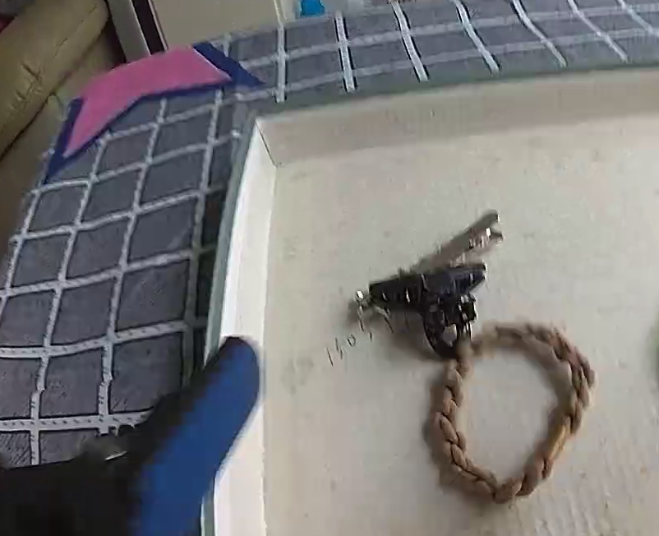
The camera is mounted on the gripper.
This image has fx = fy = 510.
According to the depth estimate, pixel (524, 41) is 285 mm from the camera.
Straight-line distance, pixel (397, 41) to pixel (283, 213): 158 mm.
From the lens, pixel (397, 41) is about 309 mm away.
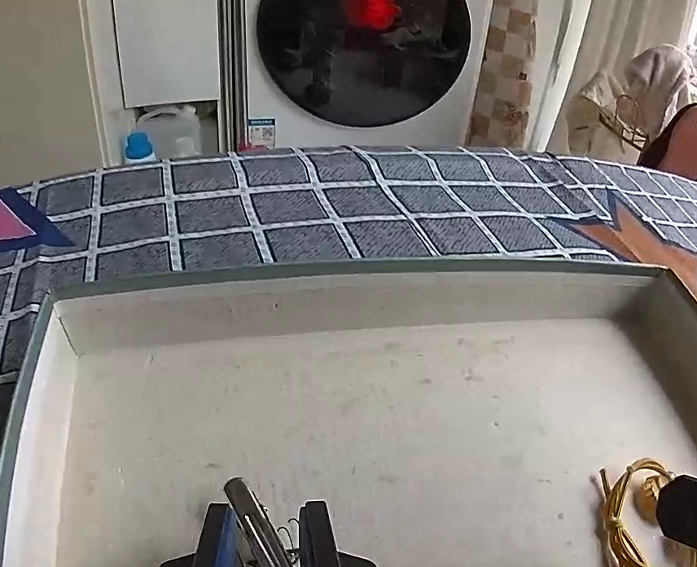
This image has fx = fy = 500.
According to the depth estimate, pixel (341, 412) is 175 mm from the camera.
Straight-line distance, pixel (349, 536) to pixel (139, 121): 1197 mm.
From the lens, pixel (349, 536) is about 139 mm away.
